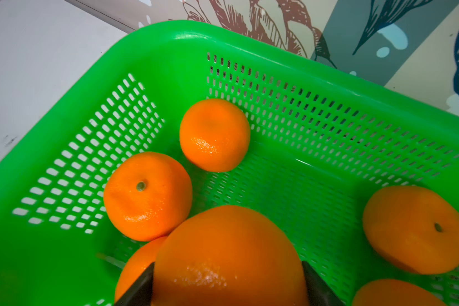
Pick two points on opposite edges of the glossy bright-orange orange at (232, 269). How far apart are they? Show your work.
Physical size: about 6.3 cm
Endpoints: (154, 269), (303, 269)
Size in the image = 303 - 154 = 149 px
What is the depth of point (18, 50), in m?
0.281
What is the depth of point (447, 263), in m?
0.152
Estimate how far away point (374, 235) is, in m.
0.181
